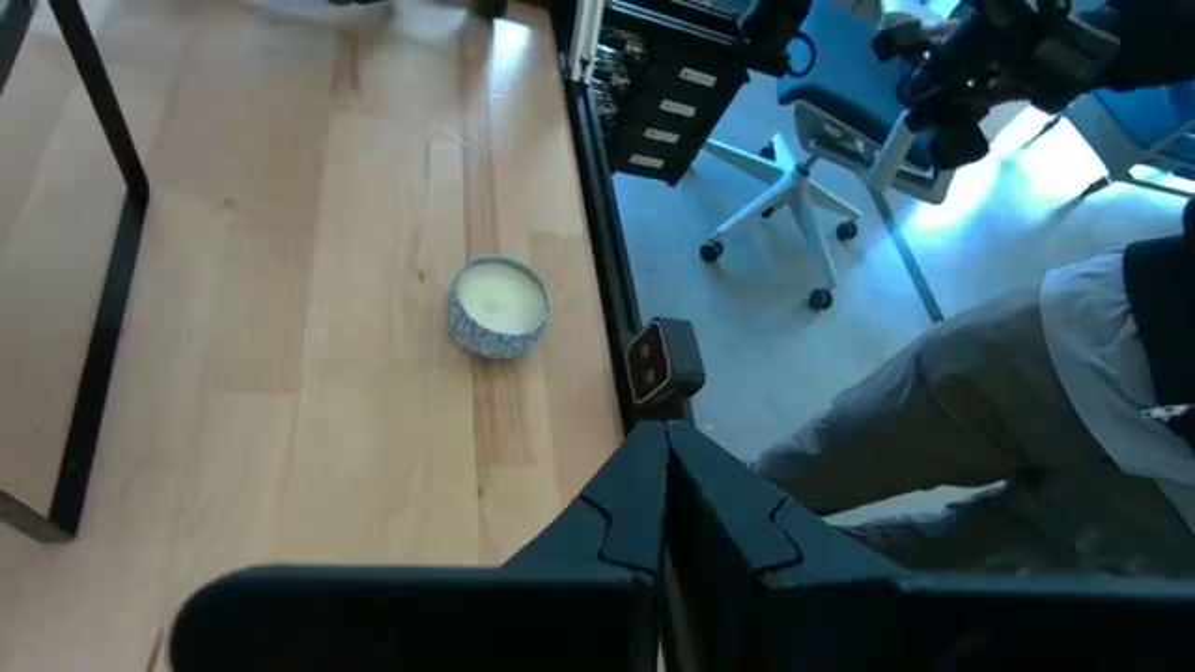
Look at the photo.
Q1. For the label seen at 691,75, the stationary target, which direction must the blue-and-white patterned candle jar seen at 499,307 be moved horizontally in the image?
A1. right

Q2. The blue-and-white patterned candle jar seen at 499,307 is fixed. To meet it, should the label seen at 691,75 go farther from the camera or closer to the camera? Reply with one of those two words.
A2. closer

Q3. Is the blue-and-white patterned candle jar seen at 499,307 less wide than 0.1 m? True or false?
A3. true

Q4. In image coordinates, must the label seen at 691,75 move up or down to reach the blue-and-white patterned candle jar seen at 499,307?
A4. down

